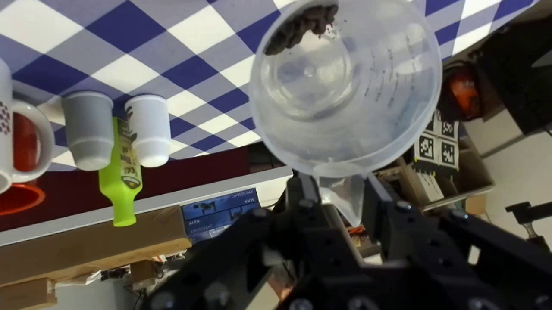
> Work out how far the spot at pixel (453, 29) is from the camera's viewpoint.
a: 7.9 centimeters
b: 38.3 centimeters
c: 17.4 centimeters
b: 38.3 centimeters
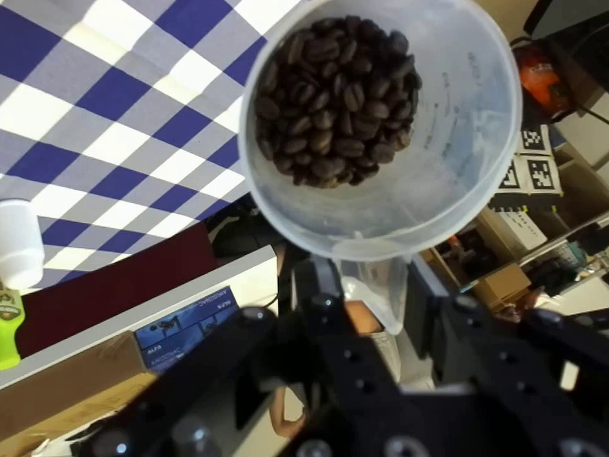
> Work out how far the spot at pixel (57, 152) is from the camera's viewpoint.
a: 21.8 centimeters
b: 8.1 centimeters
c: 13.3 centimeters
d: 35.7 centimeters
d: 35.7 centimeters
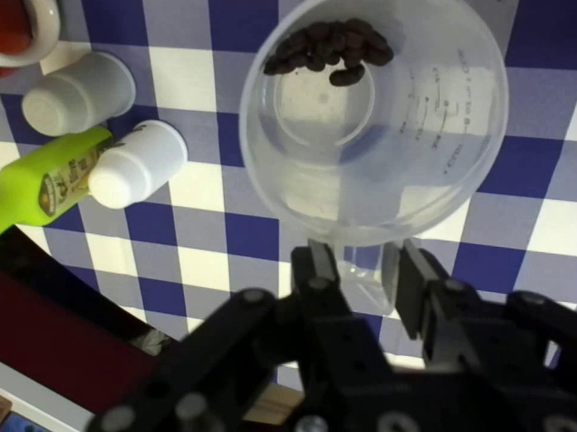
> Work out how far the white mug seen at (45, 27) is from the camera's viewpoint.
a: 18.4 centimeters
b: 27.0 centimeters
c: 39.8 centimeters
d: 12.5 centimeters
b: 27.0 centimeters
